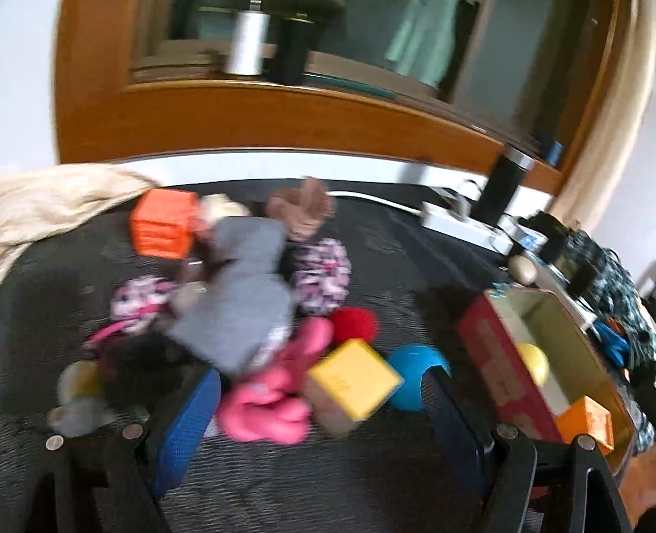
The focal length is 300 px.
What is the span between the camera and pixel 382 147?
0.56 m

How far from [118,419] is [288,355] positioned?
5.43 inches

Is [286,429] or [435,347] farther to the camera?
[435,347]

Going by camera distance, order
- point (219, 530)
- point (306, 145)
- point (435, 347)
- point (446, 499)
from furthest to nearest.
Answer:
point (306, 145) → point (435, 347) → point (446, 499) → point (219, 530)

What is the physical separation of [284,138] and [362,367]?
1.300 feet

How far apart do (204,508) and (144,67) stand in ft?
1.79

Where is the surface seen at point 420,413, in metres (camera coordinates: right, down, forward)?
(0.080, 0.123, 0.227)

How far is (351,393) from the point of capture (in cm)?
17.4

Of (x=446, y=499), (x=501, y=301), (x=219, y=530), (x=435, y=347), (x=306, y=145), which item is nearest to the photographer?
(x=219, y=530)

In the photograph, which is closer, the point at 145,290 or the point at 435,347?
the point at 145,290

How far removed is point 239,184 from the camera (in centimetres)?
45.9

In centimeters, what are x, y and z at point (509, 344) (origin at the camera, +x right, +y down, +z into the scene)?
(17.1, 7.0, 24.2)

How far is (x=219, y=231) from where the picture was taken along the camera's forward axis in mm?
276

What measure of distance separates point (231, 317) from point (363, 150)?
471 millimetres

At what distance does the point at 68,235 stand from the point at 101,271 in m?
0.10

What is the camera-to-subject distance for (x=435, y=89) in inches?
26.05

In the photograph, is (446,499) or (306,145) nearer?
(446,499)

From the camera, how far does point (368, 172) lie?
0.59 m

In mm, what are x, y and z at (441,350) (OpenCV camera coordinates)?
(118, 85, 290)

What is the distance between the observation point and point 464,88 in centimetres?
63.7

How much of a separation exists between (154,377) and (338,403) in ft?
0.37

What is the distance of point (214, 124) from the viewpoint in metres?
0.39

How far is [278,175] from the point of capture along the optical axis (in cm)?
50.3
